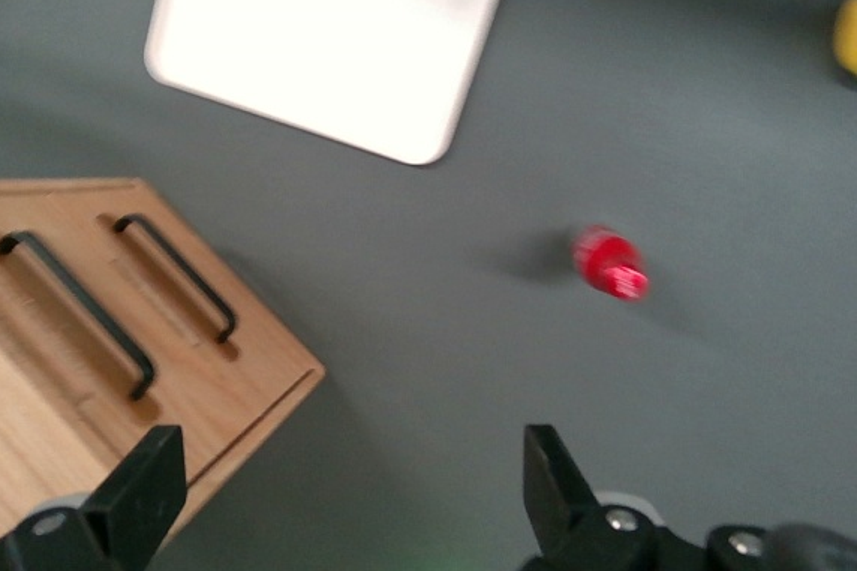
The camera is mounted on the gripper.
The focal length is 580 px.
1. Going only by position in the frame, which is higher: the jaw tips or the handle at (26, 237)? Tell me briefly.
In the frame, the handle at (26, 237) appears higher than the jaw tips.
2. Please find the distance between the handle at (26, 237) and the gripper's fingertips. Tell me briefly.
It's 41.6 centimetres.
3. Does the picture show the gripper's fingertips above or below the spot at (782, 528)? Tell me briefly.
The gripper's fingertips appear above the spot at (782, 528) in the picture.
